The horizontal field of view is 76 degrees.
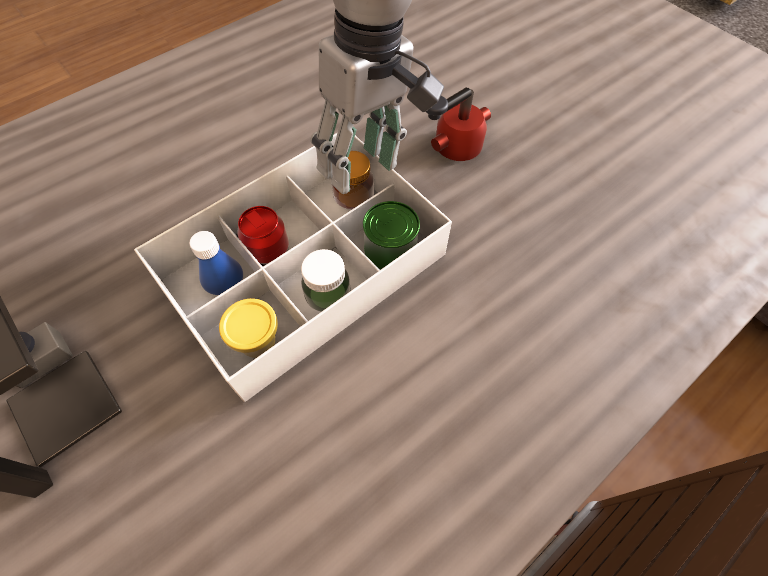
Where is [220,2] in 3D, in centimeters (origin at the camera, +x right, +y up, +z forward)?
(-74.5, 130.1, 223.1)

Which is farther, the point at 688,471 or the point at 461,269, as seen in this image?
the point at 688,471

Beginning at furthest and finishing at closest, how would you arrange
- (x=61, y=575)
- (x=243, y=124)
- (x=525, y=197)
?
1. (x=243, y=124)
2. (x=525, y=197)
3. (x=61, y=575)

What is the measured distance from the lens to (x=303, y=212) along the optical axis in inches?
25.76

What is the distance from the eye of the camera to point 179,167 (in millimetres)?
698

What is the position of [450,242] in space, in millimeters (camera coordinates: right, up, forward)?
(86, 59, 635)

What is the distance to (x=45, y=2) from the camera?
7.306 feet

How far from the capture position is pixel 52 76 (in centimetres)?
197.6

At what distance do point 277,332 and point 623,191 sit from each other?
1.654ft

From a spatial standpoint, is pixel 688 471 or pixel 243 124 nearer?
pixel 243 124

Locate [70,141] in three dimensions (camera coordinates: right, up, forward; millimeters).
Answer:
(-463, 216, 723)

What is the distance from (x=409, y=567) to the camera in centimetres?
45.5

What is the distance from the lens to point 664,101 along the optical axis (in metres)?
0.77

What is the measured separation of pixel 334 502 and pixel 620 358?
352mm

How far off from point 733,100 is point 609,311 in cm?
46.5

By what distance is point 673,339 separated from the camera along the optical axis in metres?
0.57

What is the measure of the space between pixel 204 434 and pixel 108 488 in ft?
0.33

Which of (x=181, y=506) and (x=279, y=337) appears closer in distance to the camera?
(x=181, y=506)

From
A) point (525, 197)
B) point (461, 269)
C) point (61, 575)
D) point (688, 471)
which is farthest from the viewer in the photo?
point (688, 471)

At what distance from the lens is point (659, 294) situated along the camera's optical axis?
23.56 inches

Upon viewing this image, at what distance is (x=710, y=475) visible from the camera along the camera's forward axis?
668 millimetres

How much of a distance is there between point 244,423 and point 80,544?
18.0cm

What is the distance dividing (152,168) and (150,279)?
0.19 meters
